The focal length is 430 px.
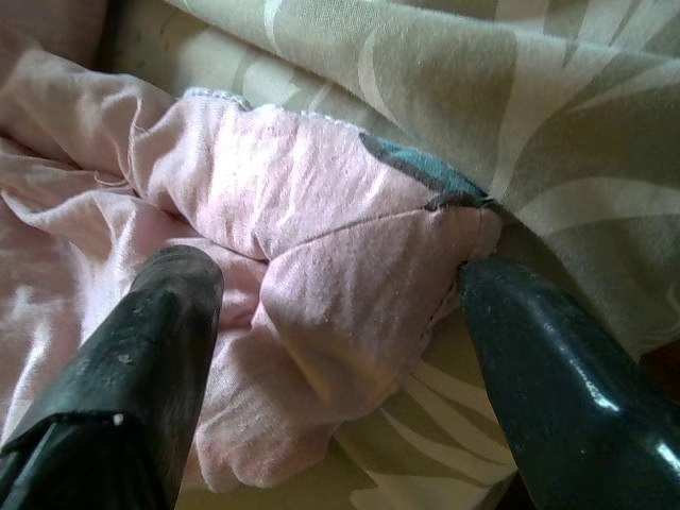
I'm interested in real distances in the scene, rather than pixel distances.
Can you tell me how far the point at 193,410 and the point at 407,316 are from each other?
0.176ft

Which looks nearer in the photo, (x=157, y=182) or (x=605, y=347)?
(x=605, y=347)

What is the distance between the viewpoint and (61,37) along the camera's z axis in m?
0.195

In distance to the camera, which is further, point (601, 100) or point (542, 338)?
point (601, 100)

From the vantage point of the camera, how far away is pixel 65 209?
15.9 cm

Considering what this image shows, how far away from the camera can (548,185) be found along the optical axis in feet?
0.340

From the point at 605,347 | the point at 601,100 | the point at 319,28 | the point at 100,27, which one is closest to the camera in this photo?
the point at 605,347

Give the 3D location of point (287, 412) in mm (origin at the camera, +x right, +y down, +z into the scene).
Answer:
(-12, 40, 104)

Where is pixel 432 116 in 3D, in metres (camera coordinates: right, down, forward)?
(0.025, -0.035, 0.108)

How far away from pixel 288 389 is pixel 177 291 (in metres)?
0.044

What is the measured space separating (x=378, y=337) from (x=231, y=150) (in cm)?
7.6

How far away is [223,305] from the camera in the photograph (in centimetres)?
11.7

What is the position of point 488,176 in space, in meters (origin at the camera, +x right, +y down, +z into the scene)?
(0.038, -0.019, 0.106)

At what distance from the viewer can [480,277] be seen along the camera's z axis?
0.095m

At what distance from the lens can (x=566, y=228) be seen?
10.6cm

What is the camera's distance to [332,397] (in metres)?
0.106

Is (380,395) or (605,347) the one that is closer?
(605,347)

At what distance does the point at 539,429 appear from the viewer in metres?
0.069

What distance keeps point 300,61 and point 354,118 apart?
2.7 cm

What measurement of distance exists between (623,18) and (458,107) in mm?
40

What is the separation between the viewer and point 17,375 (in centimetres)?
15.3

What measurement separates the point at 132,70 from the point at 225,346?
155 mm

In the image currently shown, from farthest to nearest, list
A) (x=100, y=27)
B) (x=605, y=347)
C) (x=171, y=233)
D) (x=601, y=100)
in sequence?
1. (x=100, y=27)
2. (x=171, y=233)
3. (x=601, y=100)
4. (x=605, y=347)
